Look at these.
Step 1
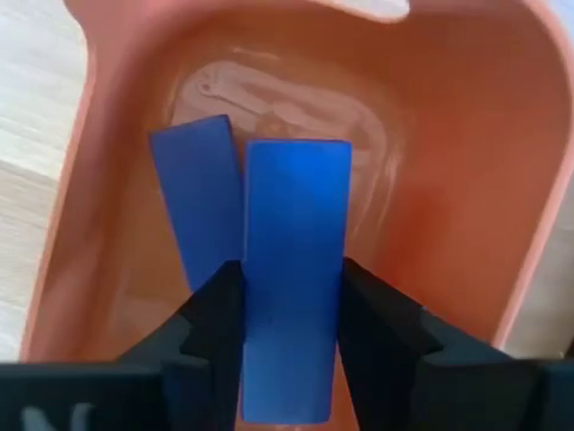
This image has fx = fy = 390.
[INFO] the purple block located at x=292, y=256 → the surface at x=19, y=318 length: 11 centimeters
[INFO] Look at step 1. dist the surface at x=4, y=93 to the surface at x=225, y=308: 12 centimeters
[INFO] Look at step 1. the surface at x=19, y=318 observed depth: 13 centimeters
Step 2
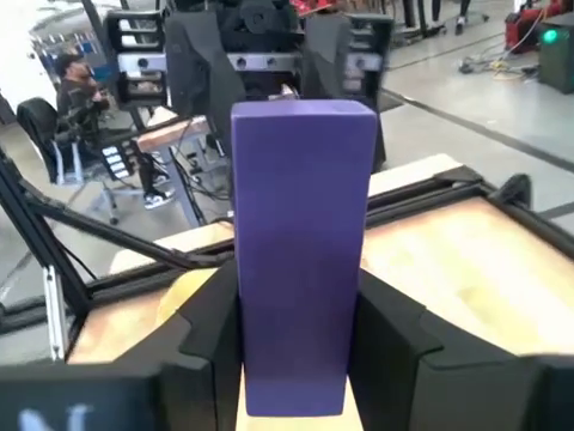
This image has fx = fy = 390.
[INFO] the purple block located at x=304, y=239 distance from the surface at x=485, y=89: 404 centimeters
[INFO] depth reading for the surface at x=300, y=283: 8 centimeters
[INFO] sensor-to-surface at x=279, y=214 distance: 7 centimeters
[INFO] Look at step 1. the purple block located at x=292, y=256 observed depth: 9 centimeters
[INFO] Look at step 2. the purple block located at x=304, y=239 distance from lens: 8 centimeters
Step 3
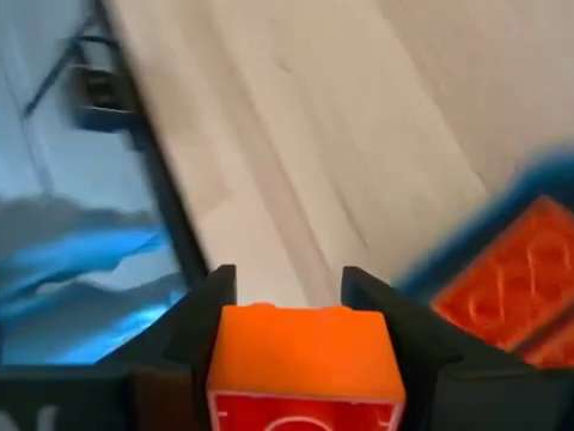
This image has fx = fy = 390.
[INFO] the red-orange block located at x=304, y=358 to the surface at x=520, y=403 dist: 3 centimeters
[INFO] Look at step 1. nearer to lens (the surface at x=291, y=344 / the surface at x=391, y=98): the surface at x=291, y=344
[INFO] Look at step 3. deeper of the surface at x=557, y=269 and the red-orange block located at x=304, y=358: the surface at x=557, y=269
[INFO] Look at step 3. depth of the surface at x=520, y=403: 4 centimeters
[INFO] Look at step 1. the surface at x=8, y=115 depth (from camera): 13 centimeters
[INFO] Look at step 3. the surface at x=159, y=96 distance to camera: 33 centimeters
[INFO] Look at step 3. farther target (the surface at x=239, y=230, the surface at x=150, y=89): the surface at x=150, y=89
